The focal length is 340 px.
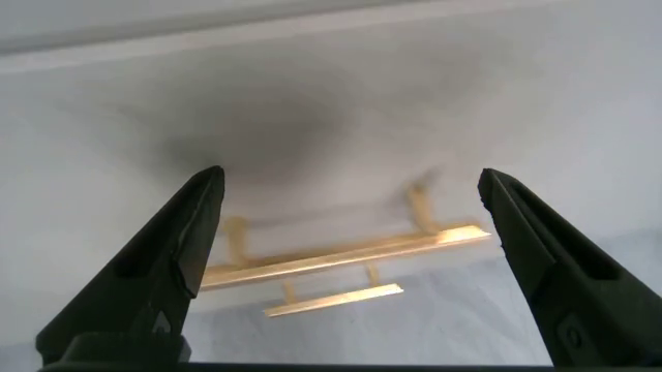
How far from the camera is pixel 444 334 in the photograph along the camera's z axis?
494mm

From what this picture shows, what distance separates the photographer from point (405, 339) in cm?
49.6

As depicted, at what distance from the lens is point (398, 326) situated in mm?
495
